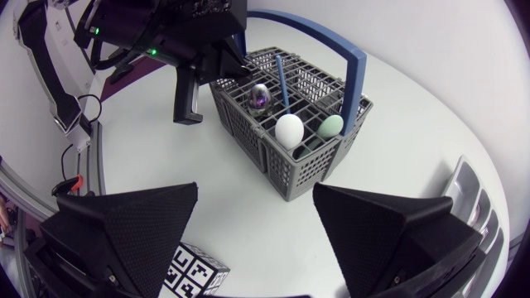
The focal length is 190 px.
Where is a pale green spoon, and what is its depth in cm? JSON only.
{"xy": [331, 127], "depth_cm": 17.0}
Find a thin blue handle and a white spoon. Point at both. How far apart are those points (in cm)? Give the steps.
Thin blue handle: at (281, 79), depth ≈ 18.5 cm
White spoon: at (289, 130), depth ≈ 16.9 cm
Gap across the image ≈ 5.4 cm
Depth gap = 18.5 - 16.9 = 1.6 cm
Straight-line distance = sqrt(gap across the image^2 + depth gap^2) = sqrt(5.4^2 + 1.6^2) = 5.6 cm
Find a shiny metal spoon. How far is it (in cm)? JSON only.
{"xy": [258, 98], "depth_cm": 19.6}
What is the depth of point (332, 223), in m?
0.077
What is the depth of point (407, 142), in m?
0.305
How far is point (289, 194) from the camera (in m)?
0.235
